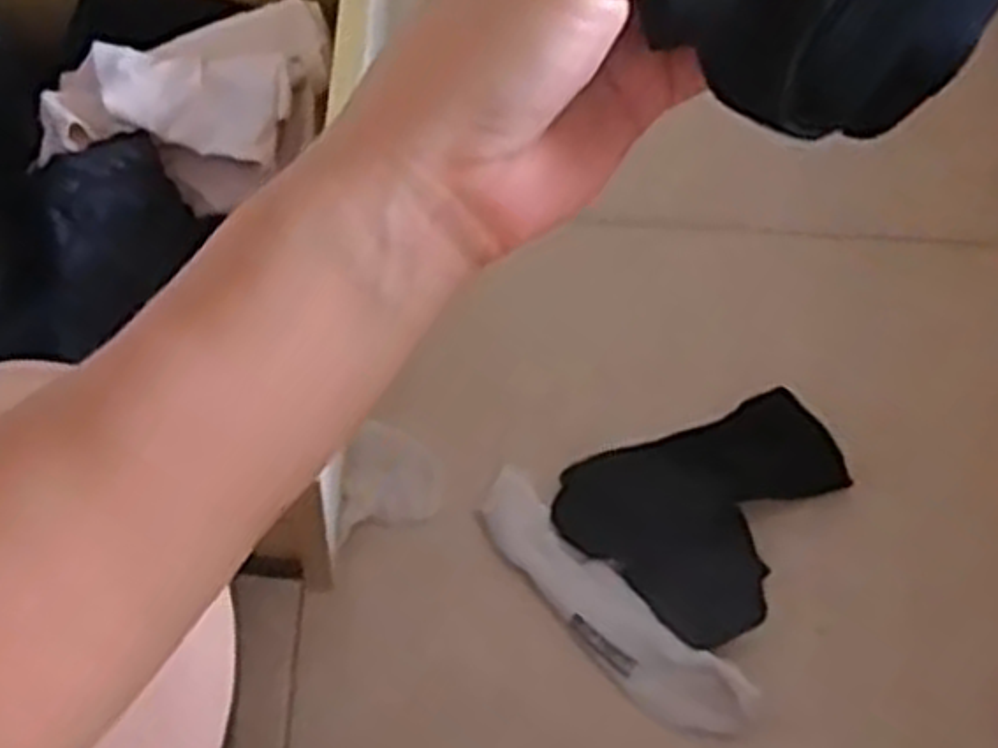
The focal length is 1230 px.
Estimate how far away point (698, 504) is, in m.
0.80
